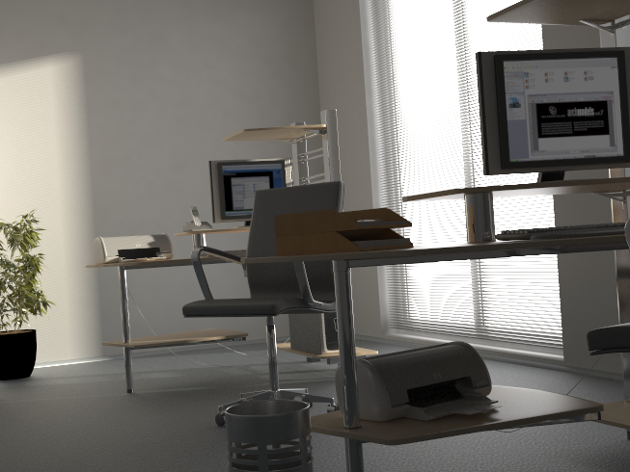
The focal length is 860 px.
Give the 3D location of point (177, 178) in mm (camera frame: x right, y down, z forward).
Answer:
(-1082, -450, 6664)

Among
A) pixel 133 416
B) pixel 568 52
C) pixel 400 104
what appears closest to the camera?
pixel 568 52

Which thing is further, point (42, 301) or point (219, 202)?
point (42, 301)

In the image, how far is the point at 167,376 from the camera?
5.31m

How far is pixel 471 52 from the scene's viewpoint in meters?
5.38

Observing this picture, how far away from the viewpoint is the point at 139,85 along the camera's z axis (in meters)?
6.57

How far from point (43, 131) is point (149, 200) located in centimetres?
94

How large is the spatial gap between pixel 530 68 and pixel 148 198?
4.37 m

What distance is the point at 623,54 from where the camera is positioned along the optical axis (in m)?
2.71

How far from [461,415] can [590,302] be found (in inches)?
93.6

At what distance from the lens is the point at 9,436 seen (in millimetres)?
3704

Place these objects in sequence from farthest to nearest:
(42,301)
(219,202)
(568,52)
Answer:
(42,301) → (219,202) → (568,52)

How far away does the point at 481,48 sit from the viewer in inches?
208

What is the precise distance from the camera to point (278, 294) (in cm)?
402

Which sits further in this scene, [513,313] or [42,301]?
[42,301]

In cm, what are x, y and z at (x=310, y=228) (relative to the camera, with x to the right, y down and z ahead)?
(-1, -2, 231)

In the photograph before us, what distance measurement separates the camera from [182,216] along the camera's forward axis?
6.67 meters

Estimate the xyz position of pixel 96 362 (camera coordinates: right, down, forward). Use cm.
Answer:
(-161, 94, 623)

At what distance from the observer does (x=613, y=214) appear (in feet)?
10.1

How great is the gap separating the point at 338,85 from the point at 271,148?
740mm

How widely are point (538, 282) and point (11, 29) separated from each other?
4.13 m

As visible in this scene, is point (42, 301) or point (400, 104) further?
point (400, 104)

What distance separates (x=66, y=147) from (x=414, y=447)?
4.15m
